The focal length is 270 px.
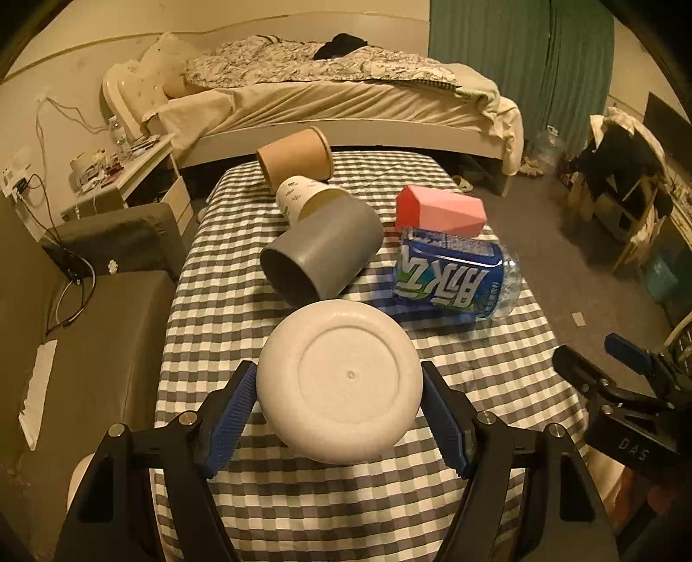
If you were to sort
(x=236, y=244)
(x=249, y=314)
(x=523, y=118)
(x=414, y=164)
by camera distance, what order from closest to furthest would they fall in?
(x=249, y=314) < (x=236, y=244) < (x=414, y=164) < (x=523, y=118)

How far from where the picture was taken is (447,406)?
0.268 feet

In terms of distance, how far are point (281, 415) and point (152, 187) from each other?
1.371 meters

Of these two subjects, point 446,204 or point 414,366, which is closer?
point 414,366

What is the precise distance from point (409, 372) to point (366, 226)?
16.3 cm

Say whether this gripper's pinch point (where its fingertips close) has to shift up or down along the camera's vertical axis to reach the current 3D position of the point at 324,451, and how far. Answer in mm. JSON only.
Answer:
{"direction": "down", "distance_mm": 19}

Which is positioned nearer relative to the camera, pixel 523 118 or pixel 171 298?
pixel 171 298

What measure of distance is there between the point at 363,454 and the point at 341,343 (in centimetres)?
4.2

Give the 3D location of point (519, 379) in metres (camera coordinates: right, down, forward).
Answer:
(0.165, 0.075, 0.190)

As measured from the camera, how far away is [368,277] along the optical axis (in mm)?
262

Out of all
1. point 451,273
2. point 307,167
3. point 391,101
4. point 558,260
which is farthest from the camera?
point 558,260

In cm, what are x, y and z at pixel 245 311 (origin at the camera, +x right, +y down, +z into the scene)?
(-8.4, 1.5, 23.8)

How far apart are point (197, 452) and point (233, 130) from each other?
4.229 feet

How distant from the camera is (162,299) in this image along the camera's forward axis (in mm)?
552

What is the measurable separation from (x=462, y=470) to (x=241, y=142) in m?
1.321

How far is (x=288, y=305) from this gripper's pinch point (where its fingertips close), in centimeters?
12.4

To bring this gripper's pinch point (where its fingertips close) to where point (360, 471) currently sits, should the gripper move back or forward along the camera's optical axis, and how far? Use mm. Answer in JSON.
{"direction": "forward", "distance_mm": 26}

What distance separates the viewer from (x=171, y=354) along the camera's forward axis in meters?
0.209

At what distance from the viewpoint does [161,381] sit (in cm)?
19.2

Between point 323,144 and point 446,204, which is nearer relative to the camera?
point 446,204

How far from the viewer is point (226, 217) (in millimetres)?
327

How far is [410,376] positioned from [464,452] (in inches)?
1.43

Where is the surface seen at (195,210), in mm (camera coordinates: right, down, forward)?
(-738, -451, 1212)

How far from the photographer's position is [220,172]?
136.9 centimetres

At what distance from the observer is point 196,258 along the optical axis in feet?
0.926

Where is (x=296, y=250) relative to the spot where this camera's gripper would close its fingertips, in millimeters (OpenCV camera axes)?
(-29, -68, 61)

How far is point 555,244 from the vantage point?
3.572ft
